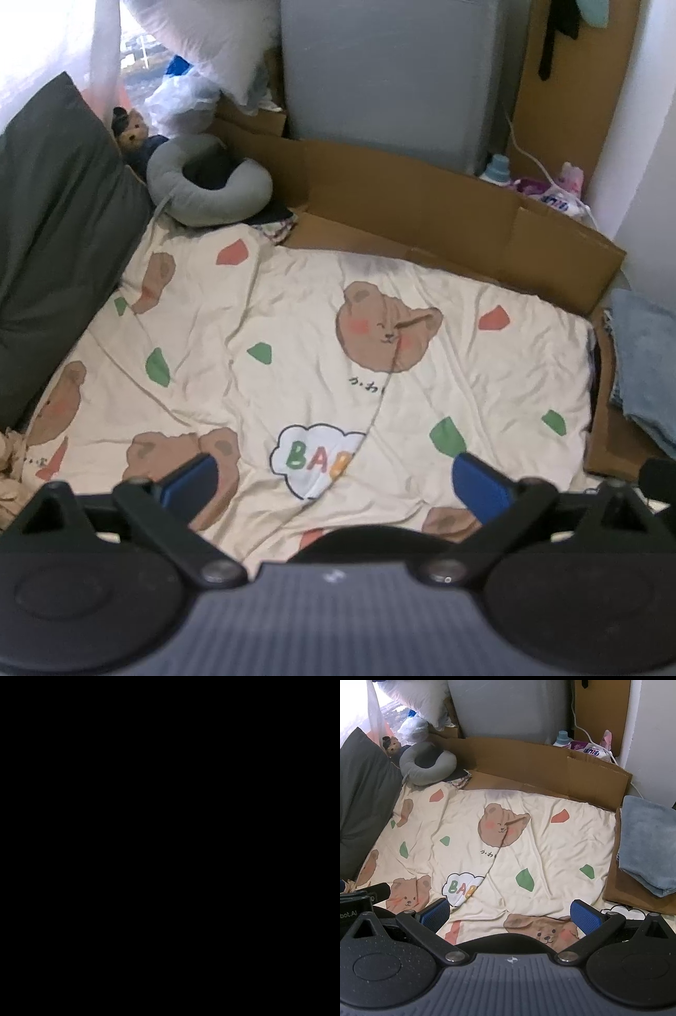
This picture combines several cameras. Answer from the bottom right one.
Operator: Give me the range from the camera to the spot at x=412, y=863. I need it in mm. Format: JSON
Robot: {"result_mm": 704}
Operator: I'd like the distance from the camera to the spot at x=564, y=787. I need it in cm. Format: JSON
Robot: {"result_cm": 75.1}
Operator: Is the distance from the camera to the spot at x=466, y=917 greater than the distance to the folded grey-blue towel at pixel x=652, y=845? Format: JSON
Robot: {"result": true}
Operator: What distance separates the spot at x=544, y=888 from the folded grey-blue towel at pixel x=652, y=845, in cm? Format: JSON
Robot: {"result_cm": 35.8}
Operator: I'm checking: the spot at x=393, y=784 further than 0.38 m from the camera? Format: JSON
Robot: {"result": true}
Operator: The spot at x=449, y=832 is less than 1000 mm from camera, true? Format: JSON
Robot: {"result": true}
